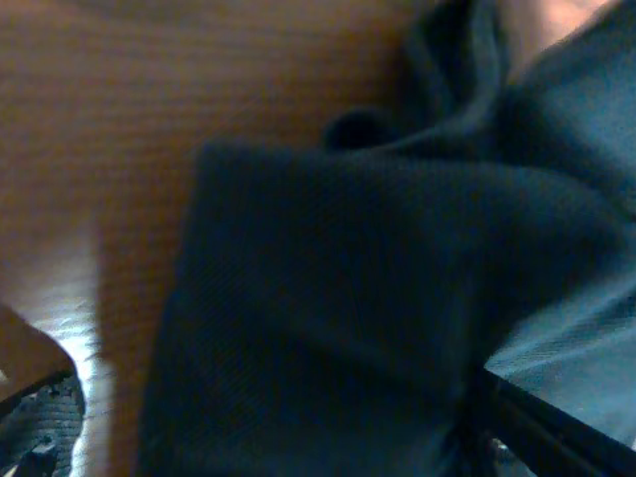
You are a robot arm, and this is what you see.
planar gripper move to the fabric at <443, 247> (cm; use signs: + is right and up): +4.0, +2.8
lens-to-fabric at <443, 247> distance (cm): 9.6
